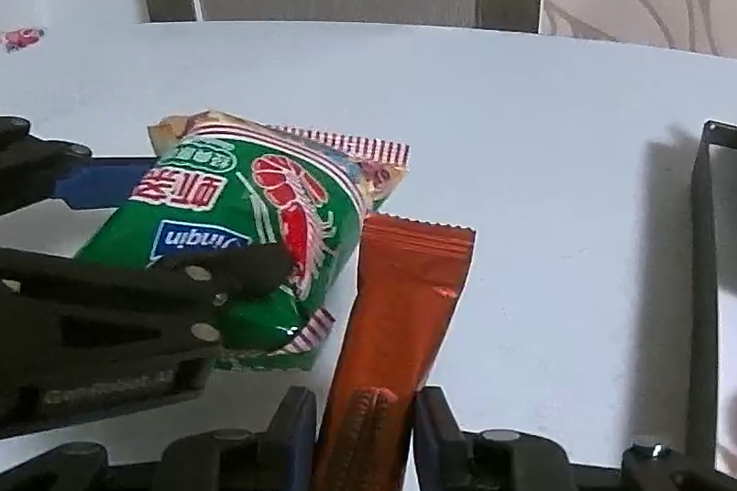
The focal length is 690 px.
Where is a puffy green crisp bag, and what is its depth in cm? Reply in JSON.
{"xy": [226, 183], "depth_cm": 22.1}
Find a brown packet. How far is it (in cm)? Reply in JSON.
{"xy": [410, 267], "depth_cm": 16.5}
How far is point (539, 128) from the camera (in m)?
0.414
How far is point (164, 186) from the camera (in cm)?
21.9
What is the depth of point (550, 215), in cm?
35.6
